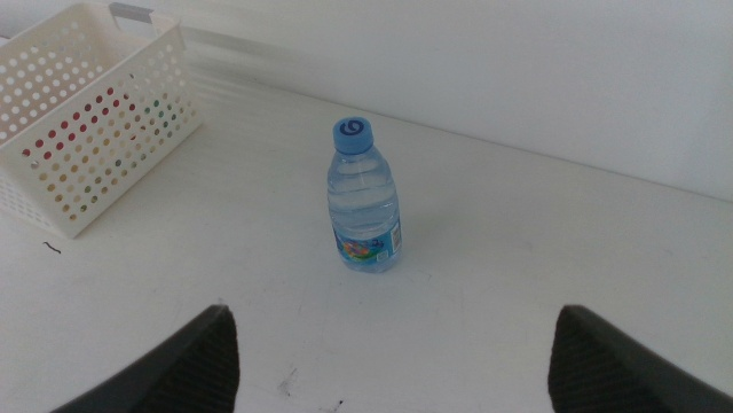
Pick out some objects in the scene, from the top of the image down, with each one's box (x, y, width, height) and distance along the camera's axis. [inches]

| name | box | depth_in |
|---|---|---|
| white plastic basket | [0, 3, 202, 234] | 20.8 |
| blue plastic water bottle | [328, 117, 74, 155] | 17.0 |

